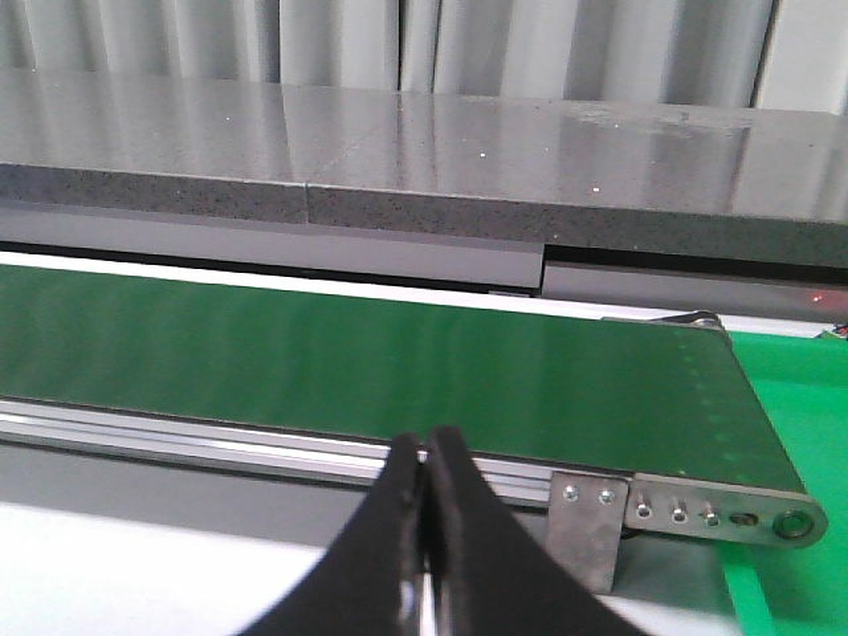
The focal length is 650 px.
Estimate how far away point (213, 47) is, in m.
1.26
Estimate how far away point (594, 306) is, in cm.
60.6
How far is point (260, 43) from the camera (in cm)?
122.2
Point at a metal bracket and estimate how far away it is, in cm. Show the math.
Position in the image: (587, 504)
Opposite edges: (548, 525), (619, 537)
Apparent span = √((619 - 548)² + (537 - 525)²) = 72 px
True span ≈ 3.2 cm
Distance from the camera = focal length × true span / apparent span = 650 × 3.2 / 72 = 28.9 cm
